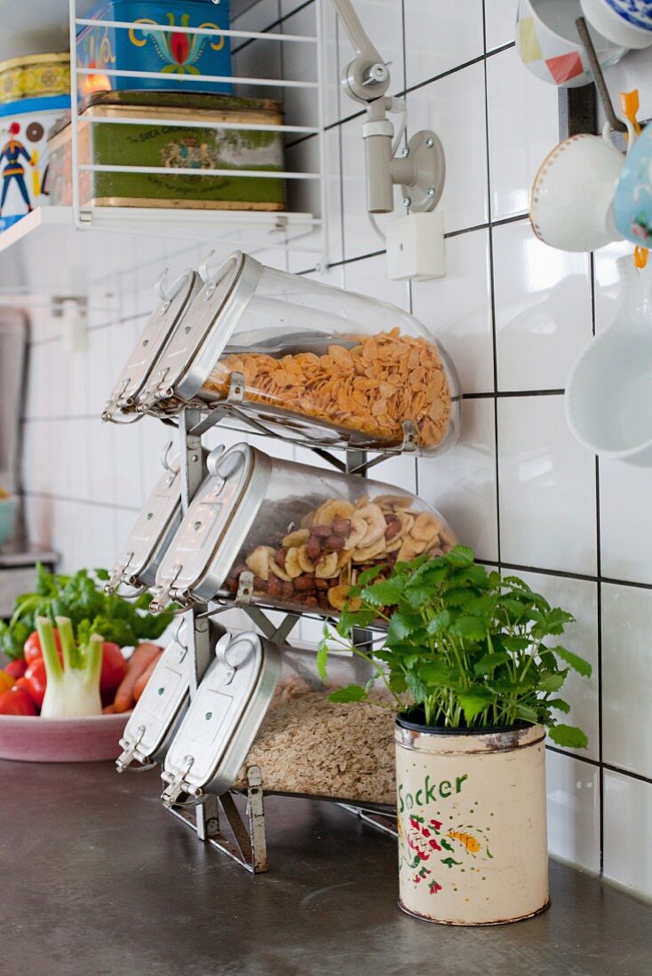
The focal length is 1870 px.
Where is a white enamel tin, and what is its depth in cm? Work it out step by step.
Location: (471, 825)
Opposite edges: (465, 733), (477, 924)
Size in pixels = sqrt((477 - 465)^2 + (924 - 733)^2) = 191 px
True size ≈ 12.9 cm
Depth = focal length * true size / size in pixels = 1870 * 12.9 / 191 = 126.3 cm
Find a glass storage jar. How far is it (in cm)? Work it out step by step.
Location: (307, 363)
Opposite edges: (175, 331), (457, 398)
Size in pixels = sqrt((457 - 175)^2 + (398 - 331)^2) = 290 px
True size ≈ 21.8 cm
Depth = focal length * true size / size in pixels = 1870 * 21.8 / 290 = 140.6 cm
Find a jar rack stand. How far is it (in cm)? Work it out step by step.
Location: (201, 647)
Opposite edges: (243, 378), (247, 869)
Size in pixels = sqrt((247 - 243)^2 + (869 - 378)^2) = 491 px
True size ≈ 38.4 cm
Depth = focal length * true size / size in pixels = 1870 * 38.4 / 491 = 146.2 cm
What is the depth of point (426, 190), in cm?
153.2
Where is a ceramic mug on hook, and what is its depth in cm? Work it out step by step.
Location: (577, 192)
Opposite edges: (560, 250), (607, 123)
Size in pixels = sqrt((607 - 560)^2 + (250 - 123)^2) = 135 px
True size ≈ 8.9 cm
Depth = focal length * true size / size in pixels = 1870 * 8.9 / 135 = 123.3 cm
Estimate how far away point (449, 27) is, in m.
1.498
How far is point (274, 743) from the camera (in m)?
1.376
